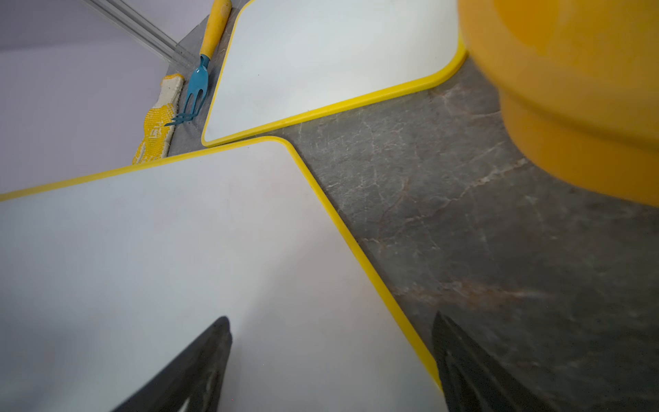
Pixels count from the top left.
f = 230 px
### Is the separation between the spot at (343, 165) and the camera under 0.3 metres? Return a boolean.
true

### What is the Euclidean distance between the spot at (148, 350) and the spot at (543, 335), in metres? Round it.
0.16 metres

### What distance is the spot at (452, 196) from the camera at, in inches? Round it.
5 inches

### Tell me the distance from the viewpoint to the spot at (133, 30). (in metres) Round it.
0.48 metres

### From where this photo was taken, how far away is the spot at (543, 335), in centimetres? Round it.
9 centimetres

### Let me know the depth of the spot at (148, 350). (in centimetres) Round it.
10 centimetres

